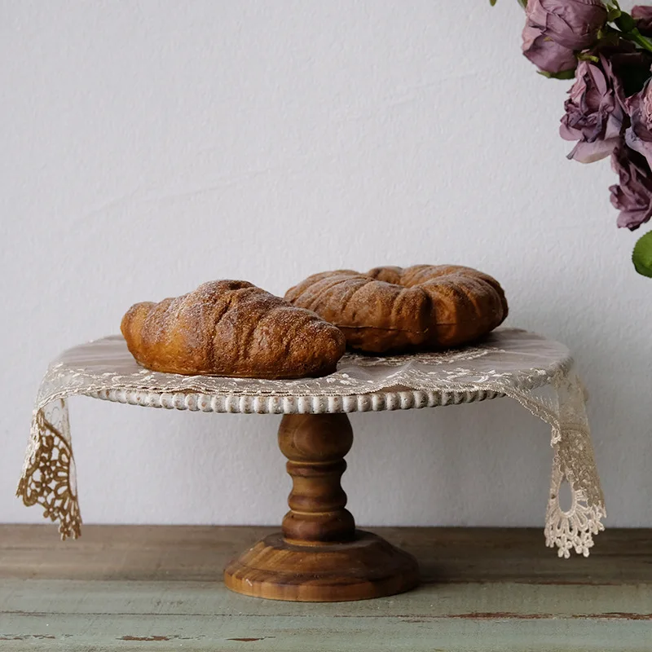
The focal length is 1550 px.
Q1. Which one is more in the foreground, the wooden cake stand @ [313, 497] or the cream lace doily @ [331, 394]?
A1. The cream lace doily.

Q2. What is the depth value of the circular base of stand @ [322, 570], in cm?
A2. 97.5 cm.

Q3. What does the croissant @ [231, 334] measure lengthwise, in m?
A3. 0.129 m.

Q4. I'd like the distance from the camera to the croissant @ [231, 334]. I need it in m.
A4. 0.889 m.

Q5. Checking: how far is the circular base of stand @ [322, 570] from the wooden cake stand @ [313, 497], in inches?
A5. 1.9 in.

